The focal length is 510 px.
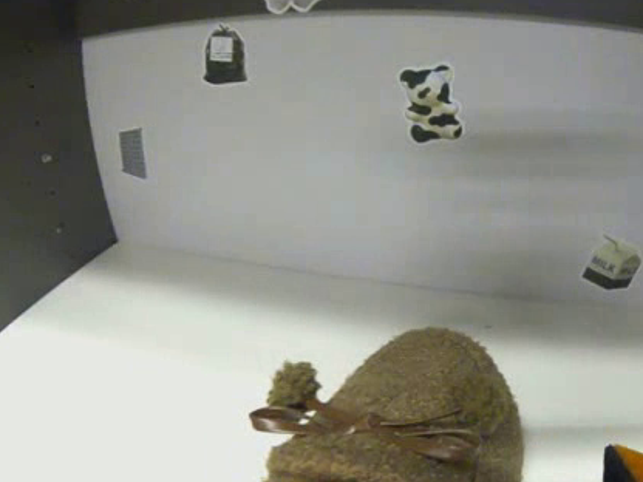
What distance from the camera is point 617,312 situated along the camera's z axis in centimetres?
30.2

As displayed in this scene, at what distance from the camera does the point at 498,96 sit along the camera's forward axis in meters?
0.271

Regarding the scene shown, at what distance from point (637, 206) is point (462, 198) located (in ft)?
0.384

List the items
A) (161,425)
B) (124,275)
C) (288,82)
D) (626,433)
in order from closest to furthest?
(626,433) → (161,425) → (288,82) → (124,275)

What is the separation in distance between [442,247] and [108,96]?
321 mm

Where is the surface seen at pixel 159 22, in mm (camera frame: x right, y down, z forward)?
(-141, -185, 339)

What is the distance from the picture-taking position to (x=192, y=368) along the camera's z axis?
0.302 meters

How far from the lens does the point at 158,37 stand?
34.6 cm

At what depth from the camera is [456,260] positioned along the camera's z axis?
0.339 m

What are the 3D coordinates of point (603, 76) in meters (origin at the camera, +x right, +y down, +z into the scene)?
(0.158, -0.111, 0.237)

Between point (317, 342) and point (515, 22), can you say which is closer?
point (515, 22)

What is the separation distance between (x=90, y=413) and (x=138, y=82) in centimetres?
27.9

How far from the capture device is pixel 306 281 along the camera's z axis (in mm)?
385

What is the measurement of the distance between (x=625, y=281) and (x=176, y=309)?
1.089 ft

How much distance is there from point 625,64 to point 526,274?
177mm

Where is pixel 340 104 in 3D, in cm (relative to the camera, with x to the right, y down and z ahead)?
(0.9, -10.1, 31.6)

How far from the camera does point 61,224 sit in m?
0.399

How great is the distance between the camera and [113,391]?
11.20 inches

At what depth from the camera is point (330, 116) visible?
12.72 inches

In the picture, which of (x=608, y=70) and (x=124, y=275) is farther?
(x=124, y=275)

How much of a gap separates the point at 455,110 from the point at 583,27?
0.099m

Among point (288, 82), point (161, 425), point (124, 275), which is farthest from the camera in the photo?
point (124, 275)

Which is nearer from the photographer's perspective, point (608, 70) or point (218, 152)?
point (608, 70)
